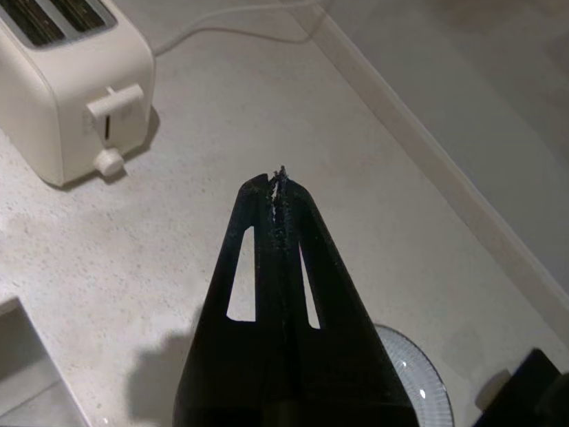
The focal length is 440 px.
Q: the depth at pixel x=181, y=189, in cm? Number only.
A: 53.3
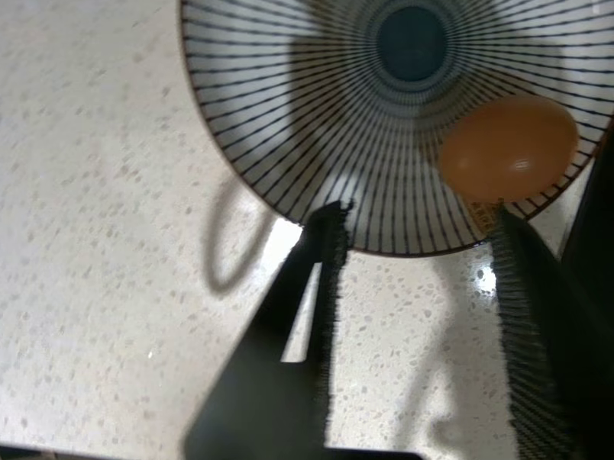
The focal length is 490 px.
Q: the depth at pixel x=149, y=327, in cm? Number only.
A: 26.4
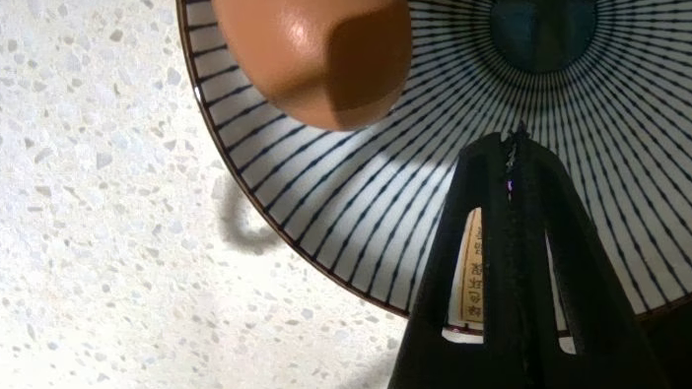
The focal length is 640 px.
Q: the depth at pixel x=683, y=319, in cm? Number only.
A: 20.3
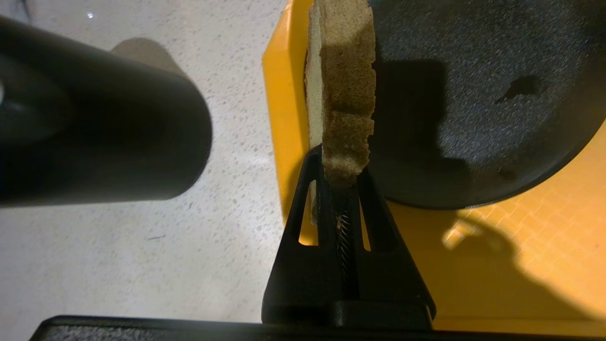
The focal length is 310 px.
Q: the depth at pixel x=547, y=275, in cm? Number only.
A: 21.3
